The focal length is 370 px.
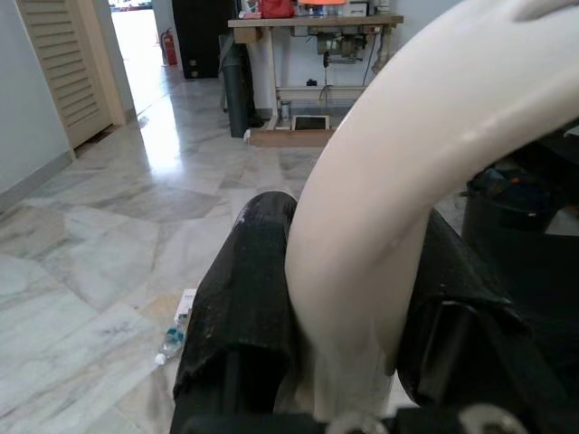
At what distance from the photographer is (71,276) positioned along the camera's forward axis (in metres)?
1.302

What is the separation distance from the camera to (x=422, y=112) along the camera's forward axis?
6.5 cm

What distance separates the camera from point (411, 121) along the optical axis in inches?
2.61

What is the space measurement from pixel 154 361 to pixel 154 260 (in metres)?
0.453

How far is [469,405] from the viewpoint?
66 mm

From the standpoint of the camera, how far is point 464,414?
6.4 cm

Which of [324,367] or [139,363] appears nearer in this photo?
[324,367]

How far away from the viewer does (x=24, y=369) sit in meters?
0.984

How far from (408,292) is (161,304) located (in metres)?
1.225

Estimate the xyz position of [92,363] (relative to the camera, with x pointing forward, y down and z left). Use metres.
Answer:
(0.989, 0.414, 0.534)

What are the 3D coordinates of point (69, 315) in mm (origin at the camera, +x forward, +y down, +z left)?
(1144, 327, 692)

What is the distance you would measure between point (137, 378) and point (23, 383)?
290 millimetres

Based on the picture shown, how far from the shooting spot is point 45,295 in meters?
1.225

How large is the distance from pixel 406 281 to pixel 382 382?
2.6 centimetres

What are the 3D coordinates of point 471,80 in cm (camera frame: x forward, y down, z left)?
(6.0, -2.1, -3.0)

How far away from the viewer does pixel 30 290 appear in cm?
124.6

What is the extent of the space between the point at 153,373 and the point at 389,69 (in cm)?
106.6

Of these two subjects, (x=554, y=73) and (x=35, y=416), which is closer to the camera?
(x=554, y=73)

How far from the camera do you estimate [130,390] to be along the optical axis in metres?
0.923

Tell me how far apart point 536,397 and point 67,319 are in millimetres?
1322

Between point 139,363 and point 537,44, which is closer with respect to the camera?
point 537,44
